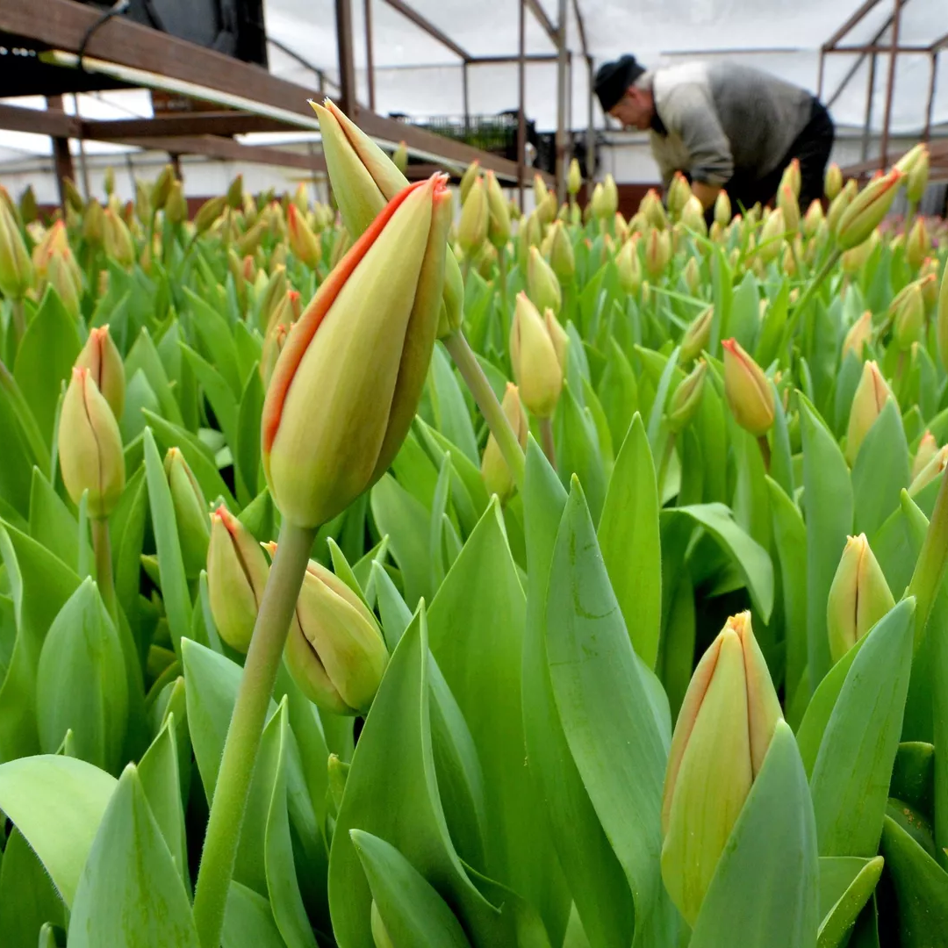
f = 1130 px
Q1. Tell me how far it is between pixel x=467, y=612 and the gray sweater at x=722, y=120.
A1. 123.3 inches

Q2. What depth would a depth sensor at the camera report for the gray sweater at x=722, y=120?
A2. 135.3 inches

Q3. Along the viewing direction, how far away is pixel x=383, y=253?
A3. 18.2 inches

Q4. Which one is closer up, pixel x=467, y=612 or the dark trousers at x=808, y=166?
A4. pixel x=467, y=612

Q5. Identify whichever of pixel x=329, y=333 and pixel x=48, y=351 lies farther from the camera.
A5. pixel x=48, y=351

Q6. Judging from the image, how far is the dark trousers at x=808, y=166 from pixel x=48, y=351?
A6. 128.2 inches

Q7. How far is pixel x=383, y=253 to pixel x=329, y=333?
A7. 1.6 inches

